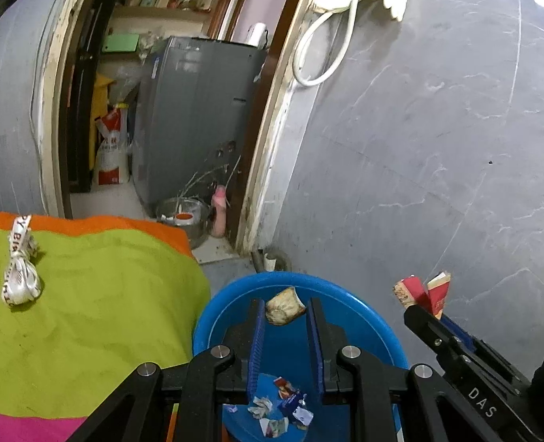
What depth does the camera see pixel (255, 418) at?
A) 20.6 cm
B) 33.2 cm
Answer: B)
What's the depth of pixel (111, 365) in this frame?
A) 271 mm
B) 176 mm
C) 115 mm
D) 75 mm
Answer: C)
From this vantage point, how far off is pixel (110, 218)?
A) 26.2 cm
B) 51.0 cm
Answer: A)
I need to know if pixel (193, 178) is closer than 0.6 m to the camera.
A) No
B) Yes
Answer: A)
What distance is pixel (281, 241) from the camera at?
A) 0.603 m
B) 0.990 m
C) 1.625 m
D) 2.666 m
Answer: B)
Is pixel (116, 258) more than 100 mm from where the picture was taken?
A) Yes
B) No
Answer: A)
